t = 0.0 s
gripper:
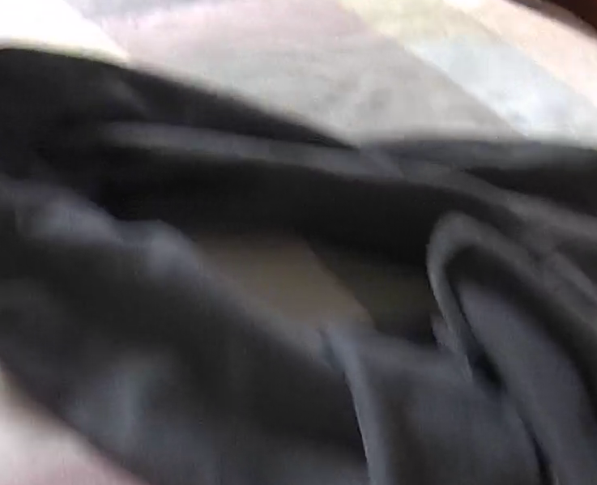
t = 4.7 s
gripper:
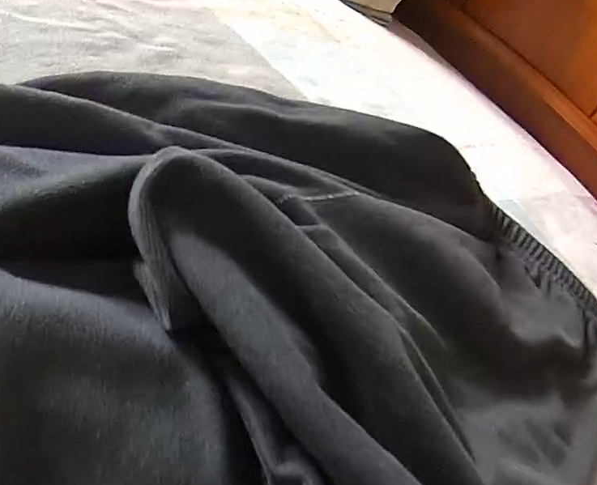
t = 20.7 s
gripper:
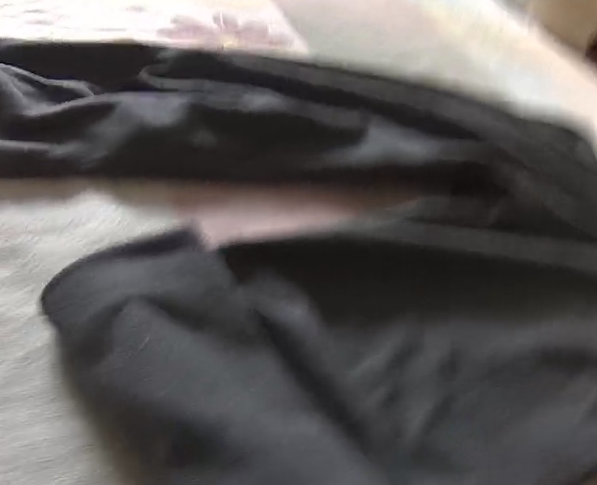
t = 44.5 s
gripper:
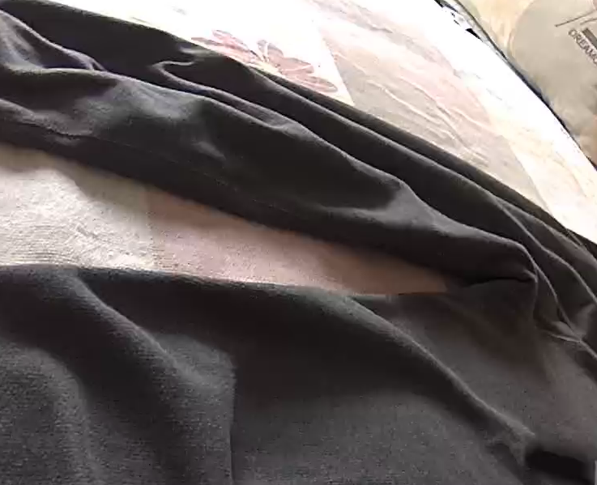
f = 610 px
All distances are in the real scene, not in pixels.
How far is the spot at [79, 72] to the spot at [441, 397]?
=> 0.212 meters
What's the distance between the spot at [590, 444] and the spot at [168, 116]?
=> 0.282 meters
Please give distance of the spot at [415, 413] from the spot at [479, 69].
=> 0.732 meters
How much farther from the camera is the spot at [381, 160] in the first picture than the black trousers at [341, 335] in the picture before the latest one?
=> 0.044 meters
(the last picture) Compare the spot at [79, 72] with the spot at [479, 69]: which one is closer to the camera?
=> the spot at [79, 72]
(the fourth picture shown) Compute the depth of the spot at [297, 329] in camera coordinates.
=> 0.222 meters
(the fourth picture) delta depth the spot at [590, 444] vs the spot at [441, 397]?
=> 0.056 meters
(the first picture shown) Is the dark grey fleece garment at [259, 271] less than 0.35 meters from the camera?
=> yes
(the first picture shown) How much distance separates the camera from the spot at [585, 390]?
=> 0.234 meters
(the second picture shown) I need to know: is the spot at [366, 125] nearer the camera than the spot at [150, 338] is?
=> no
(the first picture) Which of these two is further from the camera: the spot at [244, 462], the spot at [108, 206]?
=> the spot at [108, 206]
